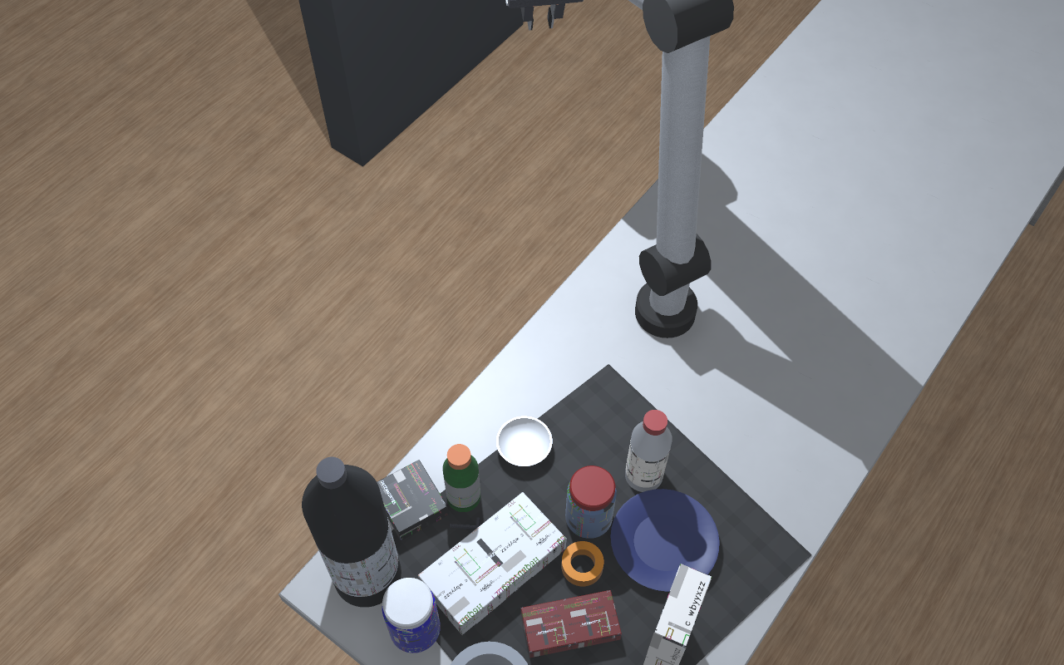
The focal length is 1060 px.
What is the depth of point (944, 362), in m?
2.35
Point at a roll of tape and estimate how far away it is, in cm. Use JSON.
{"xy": [587, 551], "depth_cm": 137.8}
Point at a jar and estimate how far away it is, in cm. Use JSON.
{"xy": [590, 501], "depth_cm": 132.2}
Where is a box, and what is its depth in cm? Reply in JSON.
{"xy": [493, 562], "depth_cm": 134.4}
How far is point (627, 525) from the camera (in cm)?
140.2
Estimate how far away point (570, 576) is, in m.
1.35
